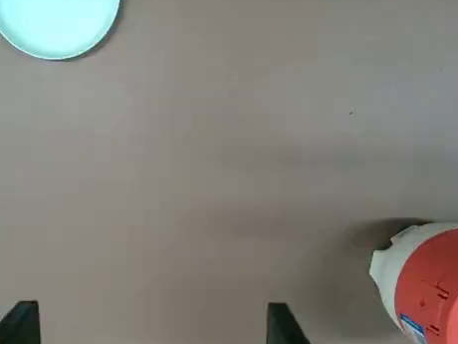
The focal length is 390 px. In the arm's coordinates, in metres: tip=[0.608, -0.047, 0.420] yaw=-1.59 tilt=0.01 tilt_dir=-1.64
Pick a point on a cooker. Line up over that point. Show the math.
Cooker: pixel (444, 292)
Spot straight below the gripper: (171, 180)
Offset right in the picture ≈ 0.309 m
Offset up in the picture ≈ -0.107 m
Picture right, in the arm's axes = (cos(yaw), sin(yaw)) = (cos(-1.59), sin(-1.59)) = (-0.019, -1.000)
Picture up, in the arm's axes = (-sin(yaw), cos(yaw)) = (1.000, -0.019)
Move = offset right × picture right + offset up × picture up = 0.309 × (-0.019, -1.000) + (-0.107) × (1.000, -0.019) = (-0.113, -0.307) m
Goal = tip + move = (0.608, -0.047) + (-0.113, -0.307) = (0.495, -0.354) m
Length of the move = √((-0.113)² + (-0.307)²) = 0.327 m
Lined up to begin with (within 0.02 m)? 0.327 ≥ 0.02, so no
